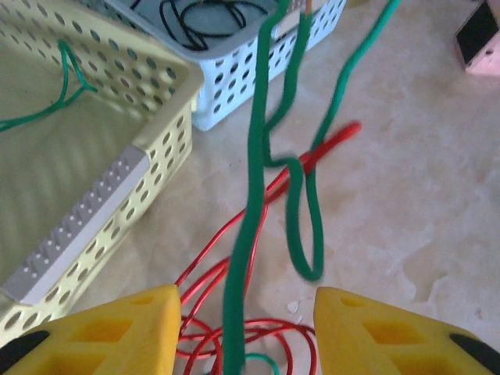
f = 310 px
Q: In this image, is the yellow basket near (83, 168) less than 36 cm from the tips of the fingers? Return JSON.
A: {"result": true}
